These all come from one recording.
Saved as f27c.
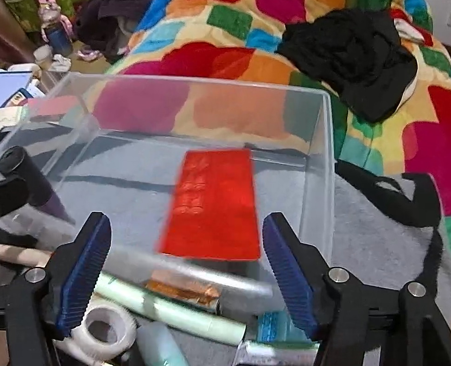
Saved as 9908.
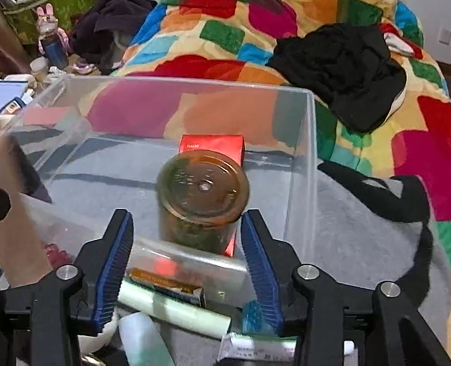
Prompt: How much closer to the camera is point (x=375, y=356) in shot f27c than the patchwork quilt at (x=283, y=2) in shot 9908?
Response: 0.50 m

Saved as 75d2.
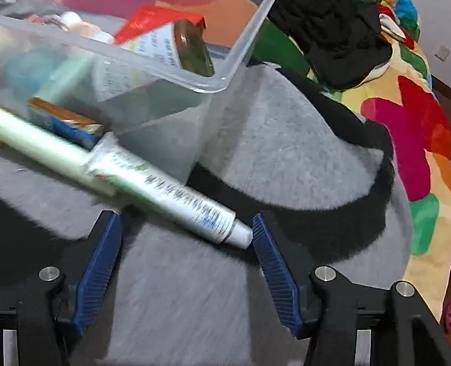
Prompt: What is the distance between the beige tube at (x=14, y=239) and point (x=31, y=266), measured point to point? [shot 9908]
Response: 0.02 m

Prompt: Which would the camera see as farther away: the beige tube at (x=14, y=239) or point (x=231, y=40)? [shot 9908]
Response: point (x=231, y=40)

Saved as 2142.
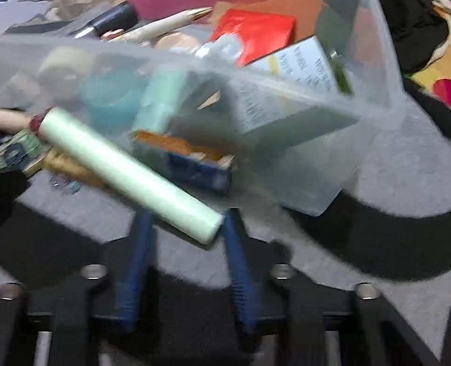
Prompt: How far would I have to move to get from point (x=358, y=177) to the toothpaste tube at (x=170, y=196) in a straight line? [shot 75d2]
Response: 0.12 m

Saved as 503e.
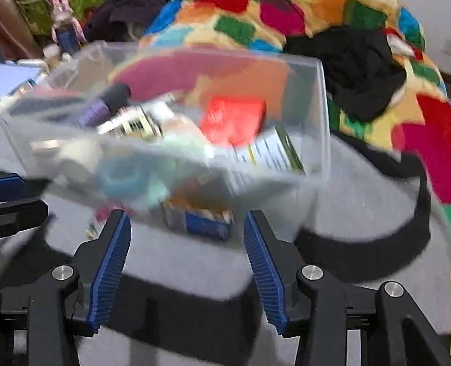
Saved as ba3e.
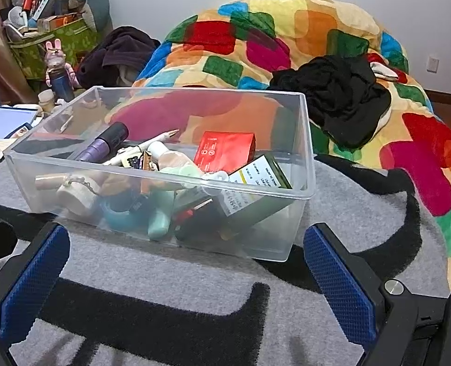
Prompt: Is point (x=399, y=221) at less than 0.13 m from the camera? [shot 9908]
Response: no

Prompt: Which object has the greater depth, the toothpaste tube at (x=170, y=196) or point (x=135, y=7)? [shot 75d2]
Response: point (x=135, y=7)

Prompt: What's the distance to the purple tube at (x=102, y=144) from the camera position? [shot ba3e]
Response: 0.30 m

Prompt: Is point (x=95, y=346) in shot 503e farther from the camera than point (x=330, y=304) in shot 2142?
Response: yes

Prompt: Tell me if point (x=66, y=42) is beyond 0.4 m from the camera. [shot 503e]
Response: yes

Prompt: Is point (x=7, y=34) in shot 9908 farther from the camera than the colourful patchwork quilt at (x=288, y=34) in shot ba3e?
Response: yes

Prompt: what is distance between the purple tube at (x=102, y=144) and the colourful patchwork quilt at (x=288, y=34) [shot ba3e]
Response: 0.69 m

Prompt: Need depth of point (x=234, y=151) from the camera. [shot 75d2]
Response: 0.17 m

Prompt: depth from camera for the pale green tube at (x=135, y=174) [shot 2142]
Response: 0.12 m

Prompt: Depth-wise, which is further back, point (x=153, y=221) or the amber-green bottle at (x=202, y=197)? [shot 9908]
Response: point (x=153, y=221)

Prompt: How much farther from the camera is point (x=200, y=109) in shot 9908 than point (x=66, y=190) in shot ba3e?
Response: 0.04 m

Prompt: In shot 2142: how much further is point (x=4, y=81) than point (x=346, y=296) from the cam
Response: 0.06 m

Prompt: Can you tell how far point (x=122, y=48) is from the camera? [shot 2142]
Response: 0.09 m

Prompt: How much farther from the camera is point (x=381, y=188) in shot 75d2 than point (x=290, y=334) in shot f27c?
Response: 0.03 m

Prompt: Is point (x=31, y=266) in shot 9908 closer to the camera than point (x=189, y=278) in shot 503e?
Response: yes

